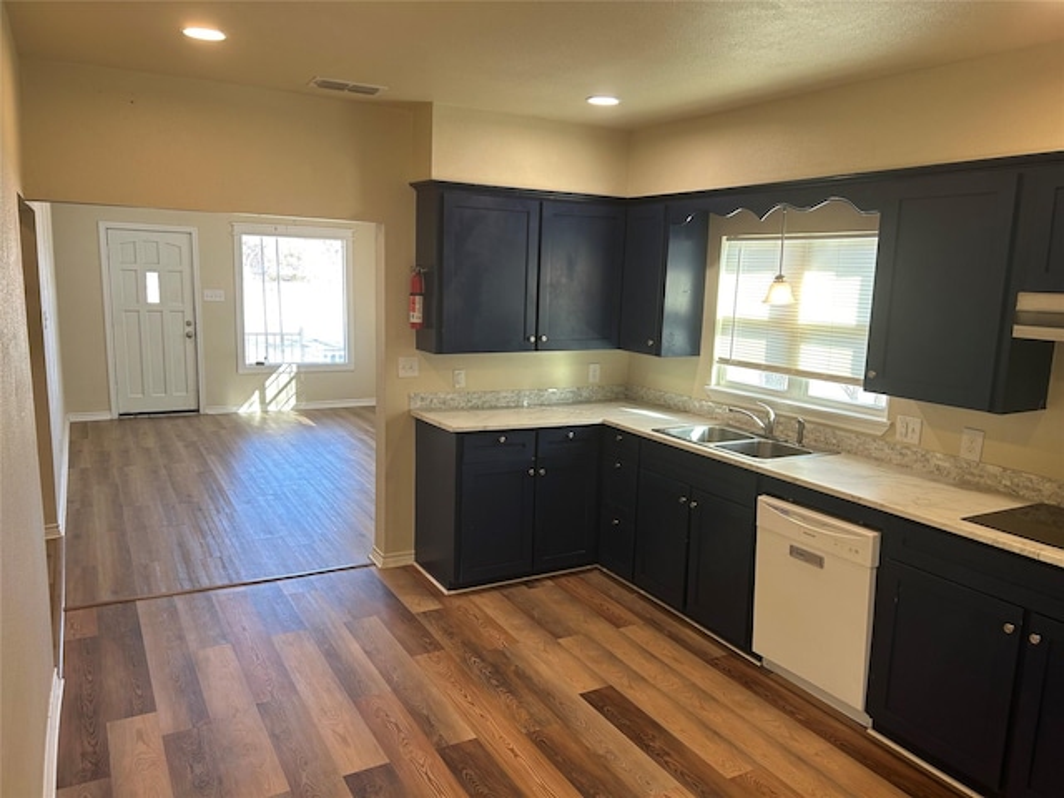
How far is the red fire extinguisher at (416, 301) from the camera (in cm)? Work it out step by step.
Endpoints: (417, 266), (416, 329)
True span ~ 34.7 cm
Span in the image = sqrt((417 - 416)**2 + (329 - 266)**2) = 63 px
Focal length ~ 770 px
Depth = focal length * true span / span in the image = 770 * 34.7 / 63 = 424.1 cm
